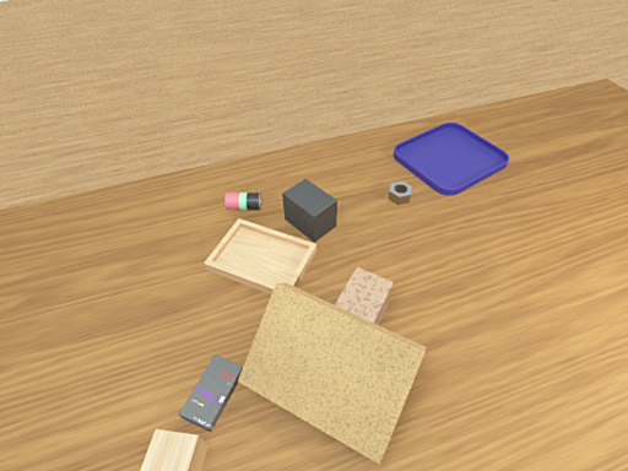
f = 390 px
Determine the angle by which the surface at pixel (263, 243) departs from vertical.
90°

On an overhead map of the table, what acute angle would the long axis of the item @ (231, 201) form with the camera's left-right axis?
2°

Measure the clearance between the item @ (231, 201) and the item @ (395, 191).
192 mm

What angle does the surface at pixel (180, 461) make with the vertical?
90°

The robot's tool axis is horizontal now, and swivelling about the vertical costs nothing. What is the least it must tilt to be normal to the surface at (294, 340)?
51°

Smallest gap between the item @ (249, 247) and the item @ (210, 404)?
97 mm

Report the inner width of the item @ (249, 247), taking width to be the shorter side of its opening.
72 mm

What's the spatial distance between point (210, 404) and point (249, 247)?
207 mm

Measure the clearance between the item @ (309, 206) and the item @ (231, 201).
39 mm

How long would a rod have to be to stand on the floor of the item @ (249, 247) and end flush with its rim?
8 mm

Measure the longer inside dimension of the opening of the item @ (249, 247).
107 mm

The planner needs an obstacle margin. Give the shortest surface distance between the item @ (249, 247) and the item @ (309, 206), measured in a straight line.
12 mm

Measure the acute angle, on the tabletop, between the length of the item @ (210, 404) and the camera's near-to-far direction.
24°

